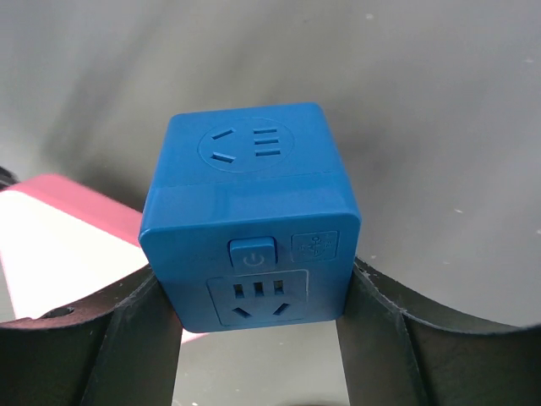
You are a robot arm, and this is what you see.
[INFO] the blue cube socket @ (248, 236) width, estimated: 5 centimetres
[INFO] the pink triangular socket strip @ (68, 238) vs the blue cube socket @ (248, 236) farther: the pink triangular socket strip
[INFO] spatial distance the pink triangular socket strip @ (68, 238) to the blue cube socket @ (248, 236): 13 centimetres
